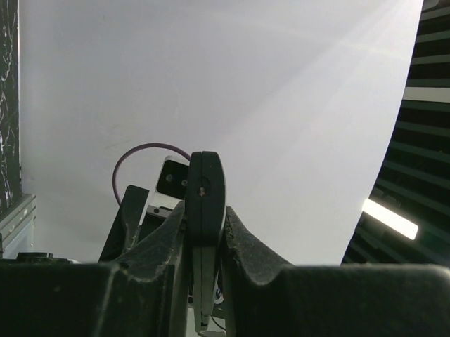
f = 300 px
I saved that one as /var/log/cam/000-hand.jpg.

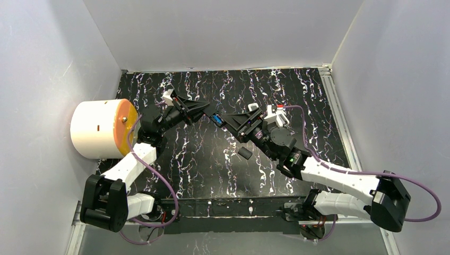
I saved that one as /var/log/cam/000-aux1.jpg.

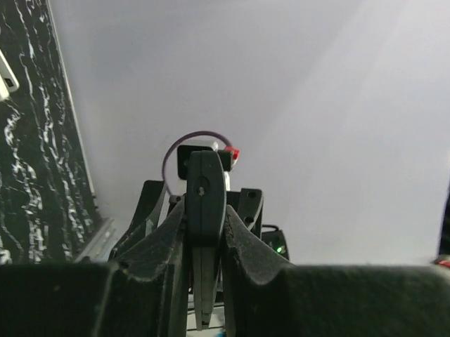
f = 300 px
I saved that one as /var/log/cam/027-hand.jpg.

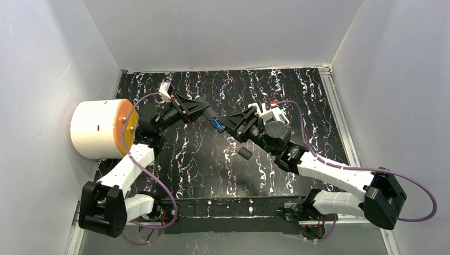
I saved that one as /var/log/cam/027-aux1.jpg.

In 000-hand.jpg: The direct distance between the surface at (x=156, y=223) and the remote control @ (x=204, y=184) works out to 22.7 centimeters.
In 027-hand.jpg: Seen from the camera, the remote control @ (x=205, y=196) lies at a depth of 10.4 centimeters.
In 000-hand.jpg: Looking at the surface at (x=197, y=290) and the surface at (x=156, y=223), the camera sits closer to the surface at (x=197, y=290).
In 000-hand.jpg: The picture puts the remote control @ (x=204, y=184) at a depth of 10.6 centimeters.
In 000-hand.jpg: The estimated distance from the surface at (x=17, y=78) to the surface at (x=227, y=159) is 51.3 centimeters.
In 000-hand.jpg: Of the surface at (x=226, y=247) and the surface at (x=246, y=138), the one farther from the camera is the surface at (x=246, y=138).
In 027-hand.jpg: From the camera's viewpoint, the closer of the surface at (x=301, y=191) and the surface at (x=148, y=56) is the surface at (x=148, y=56).
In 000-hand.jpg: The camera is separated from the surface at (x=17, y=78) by 60.4 centimeters.
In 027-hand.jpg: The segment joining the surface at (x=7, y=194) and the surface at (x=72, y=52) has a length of 43.5 centimeters.
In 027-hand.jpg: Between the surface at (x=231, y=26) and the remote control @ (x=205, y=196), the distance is 70.4 centimeters.
